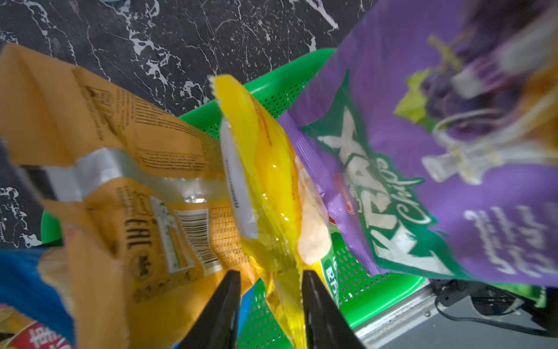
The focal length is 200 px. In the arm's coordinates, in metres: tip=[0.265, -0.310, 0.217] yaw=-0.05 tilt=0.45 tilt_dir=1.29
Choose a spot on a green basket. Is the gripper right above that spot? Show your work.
Green basket: pixel (369, 293)
Where the gripper would land: (258, 200)
Gap right in the picture ≈ 0.120 m
Gap up in the picture ≈ -0.086 m
Picture right, in the arm's axes = (cos(yaw), sin(yaw)) = (cos(-0.05), sin(-0.05)) = (0.999, -0.050)
Picture up, in the arm's axes = (-sin(yaw), cos(yaw)) = (0.050, 0.999)
Move = gap right × picture right + gap up × picture up = 0.120 × (0.999, -0.050) + (-0.086) × (0.050, 0.999) = (0.116, -0.092) m
Target = tip + move = (0.265, -0.310) + (0.116, -0.092) = (0.381, -0.402) m
Length of the move = √(0.116² + (-0.092)²) = 0.148 m
Lined up (within 0.02 m)? 0.148 ≥ 0.02, so no
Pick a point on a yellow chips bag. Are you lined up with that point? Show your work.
Yellow chips bag: pixel (94, 132)
Where the gripper would land: (258, 200)
Gap right in the picture ≈ -0.085 m
Gap up in the picture ≈ 0.068 m
Picture right, in the arm's axes = (cos(yaw), sin(yaw)) = (cos(-0.05), sin(-0.05)) = (0.999, -0.050)
Picture up, in the arm's axes = (-sin(yaw), cos(yaw)) = (0.050, 0.999)
Move = gap right × picture right + gap up × picture up = -0.085 × (0.999, -0.050) + 0.068 × (0.050, 0.999) = (-0.082, 0.072) m
Target = tip + move = (0.265, -0.310) + (-0.082, 0.072) = (0.183, -0.238) m
Length of the move = √((-0.082)² + 0.072²) = 0.109 m
Lined up (within 0.02 m)? 0.109 ≥ 0.02, so no
